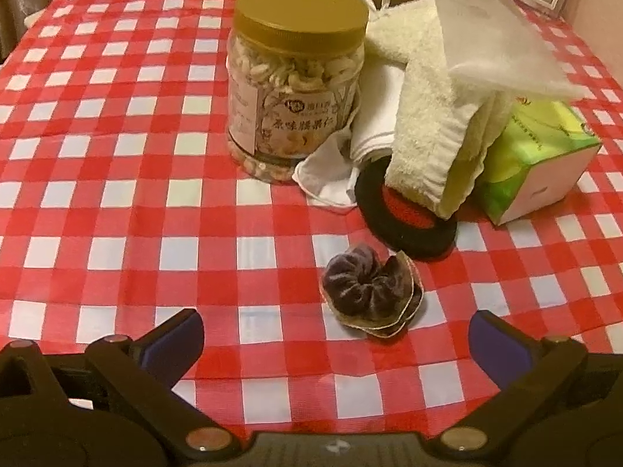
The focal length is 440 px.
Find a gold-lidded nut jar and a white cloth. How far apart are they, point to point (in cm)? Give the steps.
Gold-lidded nut jar: at (295, 78), depth ≈ 27.2 cm
White cloth: at (342, 165), depth ≈ 34.1 cm
Offset in the image plane ≈ 5.9 cm
Depth offset = 34.1 - 27.2 = 6.9 cm
Straight-line distance = √(offset in the image plane² + depth offset²) = √(5.9² + 6.9²) = 9.1 cm
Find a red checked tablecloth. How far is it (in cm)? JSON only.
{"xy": [86, 165], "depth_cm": 32.1}
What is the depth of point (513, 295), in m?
0.300
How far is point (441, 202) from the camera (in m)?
0.301
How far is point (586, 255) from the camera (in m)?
0.333
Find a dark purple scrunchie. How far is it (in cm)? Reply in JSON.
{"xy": [371, 291], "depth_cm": 25.8}
